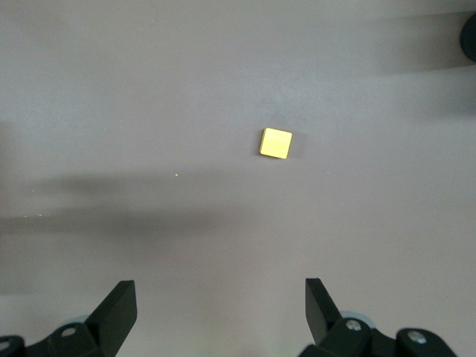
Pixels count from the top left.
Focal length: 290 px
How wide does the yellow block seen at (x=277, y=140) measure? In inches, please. I'd estimate 2.1 in.
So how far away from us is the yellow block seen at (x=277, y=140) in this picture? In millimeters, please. 547 mm.
